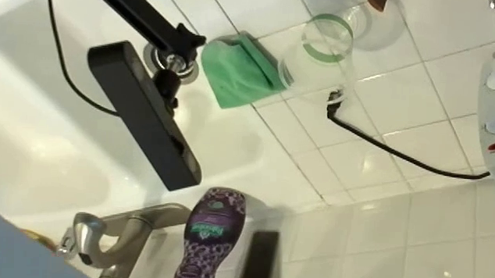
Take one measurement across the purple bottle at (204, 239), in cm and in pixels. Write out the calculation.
Real span ≈ 8.8 cm
Opposite edges: (184, 233), (232, 248)
Span in the image = √((232 − 184)² + (248 − 233)²) = 50 px
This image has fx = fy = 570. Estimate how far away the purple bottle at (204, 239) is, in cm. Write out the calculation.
Distance = focal length × real span / span in the image = 570 × 8.8 / 50 = 100.3 cm
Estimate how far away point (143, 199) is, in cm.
118.9
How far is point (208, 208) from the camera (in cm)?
104.2
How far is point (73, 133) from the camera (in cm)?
108.6
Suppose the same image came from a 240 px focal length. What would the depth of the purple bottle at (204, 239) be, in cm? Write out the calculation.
Distance = focal length × real span / span in the image = 240 × 8.8 / 50 = 42.2 cm
